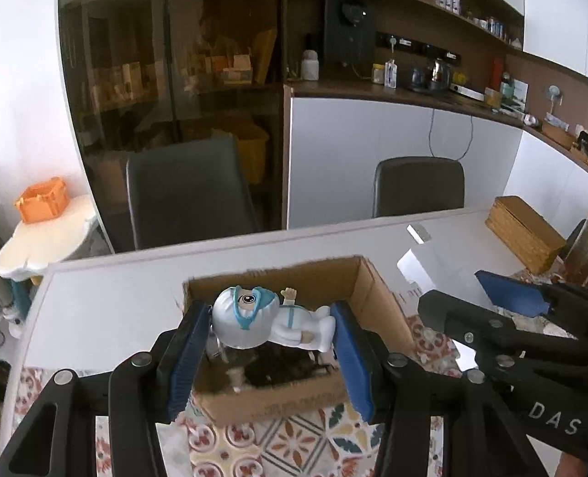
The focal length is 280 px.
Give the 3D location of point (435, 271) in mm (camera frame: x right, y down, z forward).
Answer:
(77, 18, 138)

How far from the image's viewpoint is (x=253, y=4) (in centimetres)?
74.5

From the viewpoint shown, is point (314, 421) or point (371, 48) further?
point (371, 48)

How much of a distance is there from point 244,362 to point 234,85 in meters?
0.97

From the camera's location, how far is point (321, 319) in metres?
0.11

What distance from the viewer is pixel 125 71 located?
30.10 inches

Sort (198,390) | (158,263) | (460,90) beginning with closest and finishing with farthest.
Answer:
(198,390) < (158,263) < (460,90)

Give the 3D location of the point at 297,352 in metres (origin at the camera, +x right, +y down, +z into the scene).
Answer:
(0.007, 0.159, 0.372)

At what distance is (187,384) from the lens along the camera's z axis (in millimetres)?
79

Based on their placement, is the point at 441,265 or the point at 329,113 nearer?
the point at 441,265

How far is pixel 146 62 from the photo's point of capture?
0.77 meters

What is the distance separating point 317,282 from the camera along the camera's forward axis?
0.37m

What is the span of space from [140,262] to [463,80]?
1.96 m

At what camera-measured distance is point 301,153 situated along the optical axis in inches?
39.84

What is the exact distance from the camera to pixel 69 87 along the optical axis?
26.38 inches

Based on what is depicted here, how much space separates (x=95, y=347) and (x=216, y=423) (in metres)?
0.26

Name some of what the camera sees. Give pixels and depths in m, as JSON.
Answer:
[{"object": "open cardboard box", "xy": [382, 300], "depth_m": 0.327}]

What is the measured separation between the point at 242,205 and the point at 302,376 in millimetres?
647
